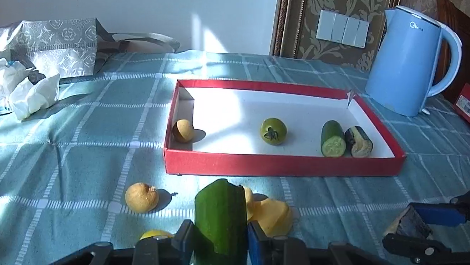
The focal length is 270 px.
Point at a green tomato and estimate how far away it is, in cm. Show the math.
Pixel: (273, 131)
Endpoints: (260, 126), (286, 135)
Span in pixels = √((286 − 260)² + (135 − 126)²) = 28 px
True span ≈ 3.3 cm
Depth = focal length × true span ÷ span in pixels = 270 × 3.3 ÷ 28 = 31.8 cm
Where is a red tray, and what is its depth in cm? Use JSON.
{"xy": [281, 166], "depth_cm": 28.5}
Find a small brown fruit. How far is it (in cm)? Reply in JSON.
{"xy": [183, 131], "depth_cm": 31.5}
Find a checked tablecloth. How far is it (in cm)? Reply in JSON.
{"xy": [88, 134], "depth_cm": 32.7}
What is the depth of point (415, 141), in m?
0.403
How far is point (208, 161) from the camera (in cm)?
27.4
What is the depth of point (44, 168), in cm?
27.2
